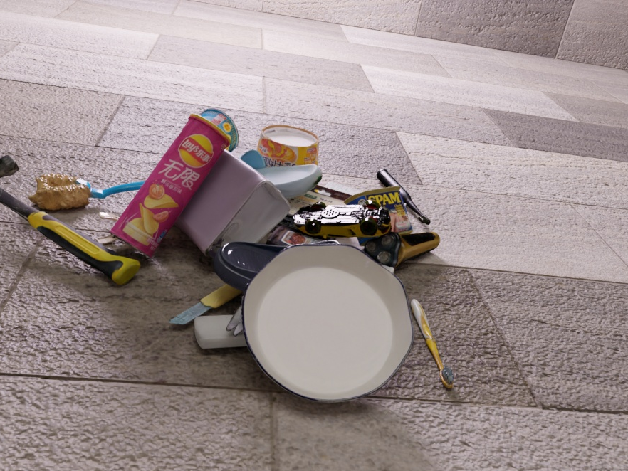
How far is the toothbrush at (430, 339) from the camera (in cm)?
88.4
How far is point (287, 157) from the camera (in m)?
1.162
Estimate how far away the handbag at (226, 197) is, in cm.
101.0
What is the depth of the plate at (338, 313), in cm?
78.4
